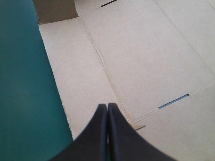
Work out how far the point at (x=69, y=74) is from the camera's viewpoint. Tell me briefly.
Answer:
34.8 cm, roughly.
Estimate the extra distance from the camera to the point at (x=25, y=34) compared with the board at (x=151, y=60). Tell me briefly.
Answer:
Around 7.2 cm, I think.
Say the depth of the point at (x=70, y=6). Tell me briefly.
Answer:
About 38.4 cm.
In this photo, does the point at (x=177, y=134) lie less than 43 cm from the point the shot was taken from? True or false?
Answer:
true
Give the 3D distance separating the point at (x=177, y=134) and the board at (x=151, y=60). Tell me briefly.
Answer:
I get 14.2 cm.
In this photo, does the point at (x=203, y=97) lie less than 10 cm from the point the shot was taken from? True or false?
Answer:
false
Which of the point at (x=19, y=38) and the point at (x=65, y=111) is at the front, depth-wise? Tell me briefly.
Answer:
It looks like the point at (x=65, y=111) is nearer.
